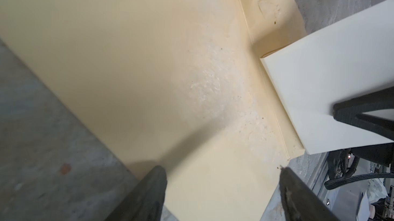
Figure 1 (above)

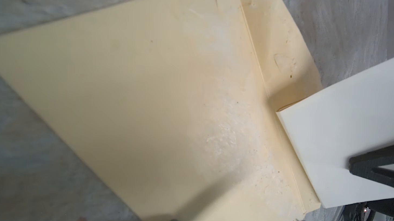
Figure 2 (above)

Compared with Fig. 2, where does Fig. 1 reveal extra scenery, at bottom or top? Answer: Bottom
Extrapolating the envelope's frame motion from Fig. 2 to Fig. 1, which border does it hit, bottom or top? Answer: Top
